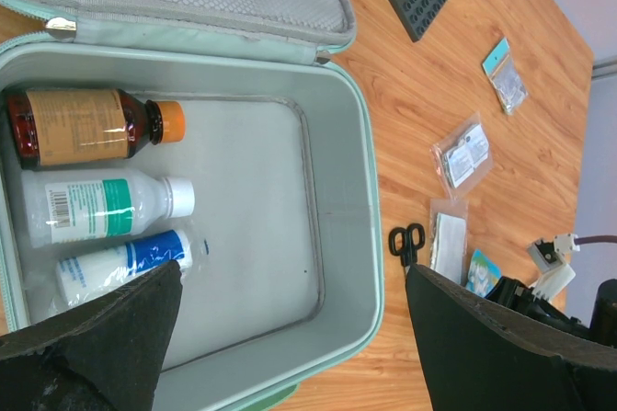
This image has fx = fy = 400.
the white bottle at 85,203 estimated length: 4 inches.
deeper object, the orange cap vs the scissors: The scissors.
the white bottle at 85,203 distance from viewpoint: 9 inches.
